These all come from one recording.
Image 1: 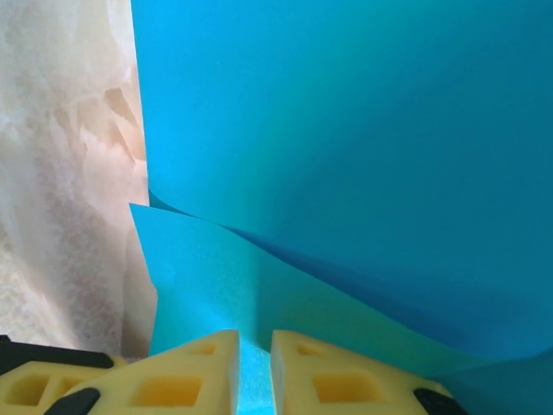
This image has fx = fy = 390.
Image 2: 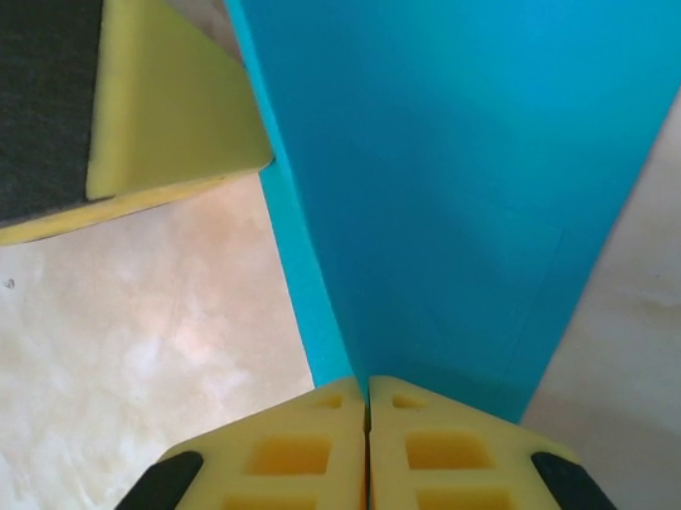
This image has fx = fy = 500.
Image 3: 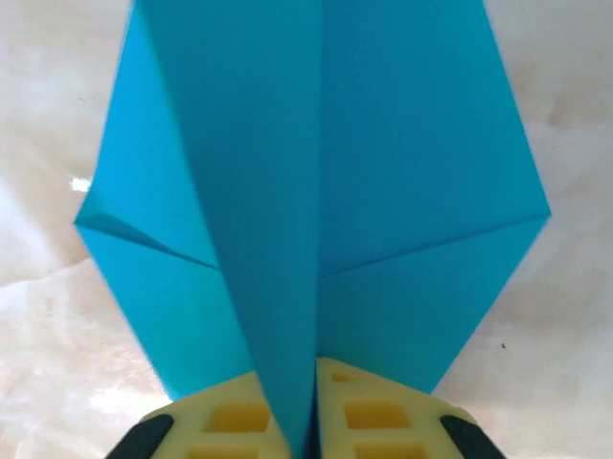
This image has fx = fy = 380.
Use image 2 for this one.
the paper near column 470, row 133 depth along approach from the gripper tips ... 0.028m
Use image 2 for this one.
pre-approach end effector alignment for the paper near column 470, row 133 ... Right: 0.020m / up: 0.043m
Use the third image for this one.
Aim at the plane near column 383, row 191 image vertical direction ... Up
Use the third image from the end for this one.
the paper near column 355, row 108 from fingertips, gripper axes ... Right: 0.015m / up: 0.059m / back: 0.006m
